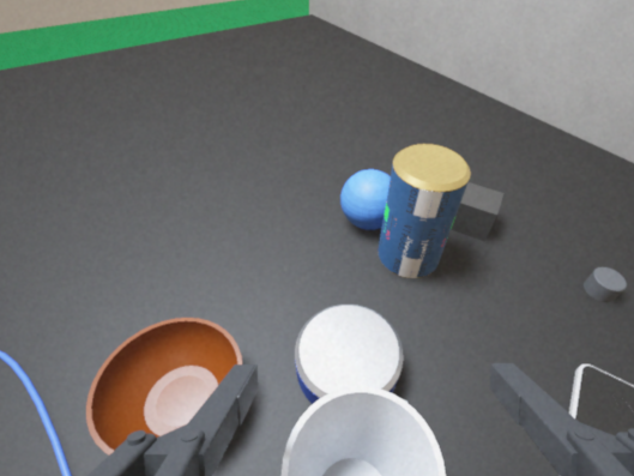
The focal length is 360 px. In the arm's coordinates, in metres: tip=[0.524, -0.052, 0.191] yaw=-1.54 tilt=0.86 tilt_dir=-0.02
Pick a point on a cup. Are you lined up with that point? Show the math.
Cup: pixel (362, 465)
Spot straight below the gripper: (352, 459)
Gap right in the image ≈ 0.007 m
Gap up in the image ≈ -0.004 m
Image right, in the arm's axes = (cos(yaw), sin(yaw)) = (cos(-1.54), sin(-1.54)) = (0.031, -1.000)
Image up, in the arm's axes = (-sin(yaw), cos(yaw)) = (1.000, 0.031)
Move = gap right × image right + gap up × image up = 0.007 × (0.031, -1.000) + (-0.004) × (1.000, 0.031) = (-0.004, -0.007) m
New position = tip + move = (0.524, -0.052) + (-0.004, -0.007) = (0.520, -0.059) m
Length of the move = √((-0.004)² + (-0.007)²) = 0.008 m
Lined up (within 0.02 m)? 0.008 < 0.02, so yes
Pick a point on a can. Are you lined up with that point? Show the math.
Can: pixel (346, 351)
Spot straight below the gripper: (352, 459)
Gap right in the image ≈ -0.006 m
Gap up in the image ≈ 0.066 m
Image right, in the arm's axes = (cos(yaw), sin(yaw)) = (cos(-1.54), sin(-1.54)) = (0.031, -1.000)
Image up, in the arm's axes = (-sin(yaw), cos(yaw)) = (1.000, 0.031)
Move = gap right × image right + gap up × image up = -0.006 × (0.031, -1.000) + 0.066 × (1.000, 0.031) = (0.066, 0.008) m
New position = tip + move = (0.524, -0.052) + (0.066, 0.008) = (0.590, -0.044) m
Length of the move = √(0.066² + 0.008²) = 0.066 m
Lined up (within 0.02 m)? 0.066 ≥ 0.02, so no
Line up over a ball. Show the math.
Ball: pixel (366, 198)
Spot straight below the gripper: (352, 459)
Gap right in the image ≈ 0.013 m
Gap up in the image ≈ 0.226 m
Image right, in the arm's axes = (cos(yaw), sin(yaw)) = (cos(-1.54), sin(-1.54)) = (0.031, -1.000)
Image up, in the arm's axes = (-sin(yaw), cos(yaw)) = (1.000, 0.031)
Move = gap right × image right + gap up × image up = 0.013 × (0.031, -1.000) + 0.226 × (1.000, 0.031) = (0.226, -0.006) m
New position = tip + move = (0.524, -0.052) + (0.226, -0.006) = (0.750, -0.058) m
Length of the move = √(0.226² + (-0.006)²) = 0.226 m
Lined up to begin with (within 0.02 m)? 0.226 ≥ 0.02, so no
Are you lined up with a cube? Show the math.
Cube: pixel (477, 211)
Spot straight below the gripper: (352, 459)
Gap right in the image ≈ 0.137 m
Gap up in the image ≈ 0.232 m
Image right, in the arm's axes = (cos(yaw), sin(yaw)) = (cos(-1.54), sin(-1.54)) = (0.031, -1.000)
Image up, in the arm's axes = (-sin(yaw), cos(yaw)) = (1.000, 0.031)
Move = gap right × image right + gap up × image up = 0.137 × (0.031, -1.000) + 0.232 × (1.000, 0.031) = (0.236, -0.130) m
New position = tip + move = (0.524, -0.052) + (0.236, -0.130) = (0.760, -0.182) m
Length of the move = √(0.236² + (-0.130)²) = 0.269 m
Lined up (within 0.02 m)? 0.269 ≥ 0.02, so no
